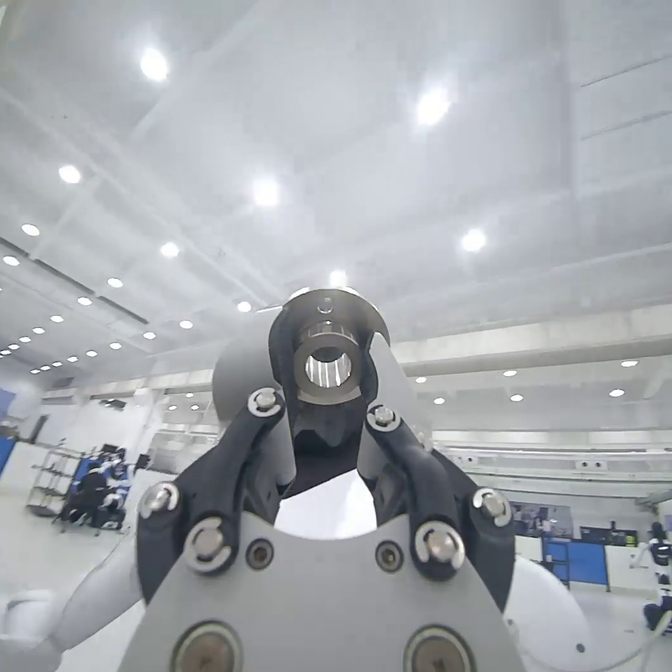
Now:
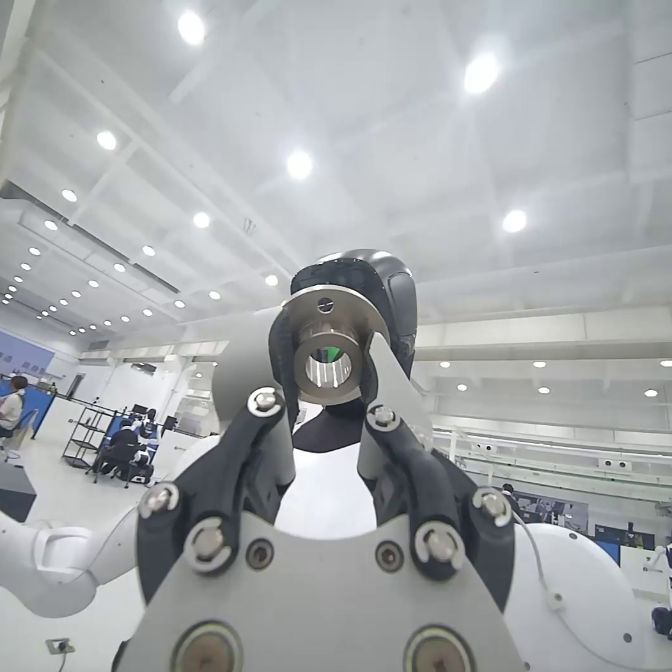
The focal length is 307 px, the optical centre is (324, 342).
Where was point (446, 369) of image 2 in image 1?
[422, 384]
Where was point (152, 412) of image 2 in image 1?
[122, 451]
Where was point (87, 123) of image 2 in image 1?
[49, 158]
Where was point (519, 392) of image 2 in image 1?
[492, 402]
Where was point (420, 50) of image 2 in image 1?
[375, 85]
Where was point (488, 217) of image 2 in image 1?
[448, 237]
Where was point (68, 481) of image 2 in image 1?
[32, 533]
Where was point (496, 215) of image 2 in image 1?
[455, 234]
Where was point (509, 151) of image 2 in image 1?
[464, 175]
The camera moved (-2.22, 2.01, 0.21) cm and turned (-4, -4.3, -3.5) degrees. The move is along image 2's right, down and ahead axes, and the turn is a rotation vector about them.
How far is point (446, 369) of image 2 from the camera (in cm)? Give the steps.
Match in image 1: (422, 384)
Lens distortion: small
Without the rotation = (422, 384) rotated by (4, 4.3, 3.5) degrees = (445, 370)
Parallax in x = 445 - 446 = -1 px, too small to triangulate
Estimated depth ≈ 736.3 cm
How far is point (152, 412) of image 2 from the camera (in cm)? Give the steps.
Match in image 1: (122, 451)
Lens distortion: small
Without the rotation = (122, 451) rotated by (4, 4.3, 3.5) degrees = (152, 412)
Parallax in x = 152 - 152 = 0 px, too small to triangulate
Estimated depth ≈ 692.2 cm
